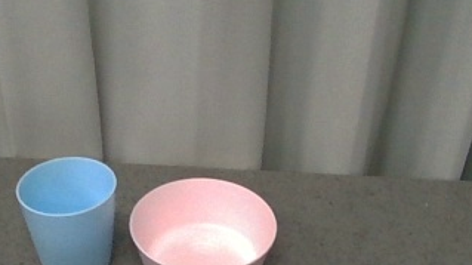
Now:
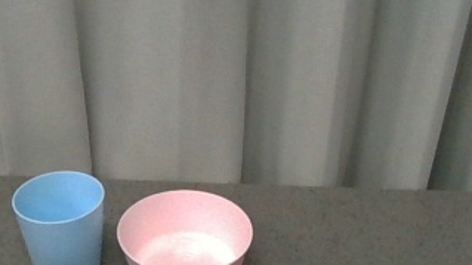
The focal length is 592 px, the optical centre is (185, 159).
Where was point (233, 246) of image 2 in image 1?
[254, 240]
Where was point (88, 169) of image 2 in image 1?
[98, 153]
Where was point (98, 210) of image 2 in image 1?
[109, 202]
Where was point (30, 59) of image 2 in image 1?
[37, 35]
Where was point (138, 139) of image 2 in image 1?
[152, 122]
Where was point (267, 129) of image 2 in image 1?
[290, 113]
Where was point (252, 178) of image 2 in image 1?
[273, 164]
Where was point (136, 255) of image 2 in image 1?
[150, 249]
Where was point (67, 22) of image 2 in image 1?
out of view
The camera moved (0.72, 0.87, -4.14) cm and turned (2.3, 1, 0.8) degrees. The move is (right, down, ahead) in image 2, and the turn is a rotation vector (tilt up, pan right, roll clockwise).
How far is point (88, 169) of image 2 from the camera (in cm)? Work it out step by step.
In image 1: (98, 153)
Lens distortion: small
Corrected for the turn = (98, 153) rotated by (-2.3, -1, -0.8) degrees = (87, 178)
Parallax in y = 178 - 169 = 9 px, too small to triangulate
Estimated depth ~ 67.5 cm
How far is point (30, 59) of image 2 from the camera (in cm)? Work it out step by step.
In image 1: (37, 35)
Lens distortion: small
Corrected for the turn = (37, 35) rotated by (-2.3, -1, -0.8) degrees = (26, 61)
Parallax in x = 26 - 30 = -4 px, too small to triangulate
Estimated depth ~ 59.5 cm
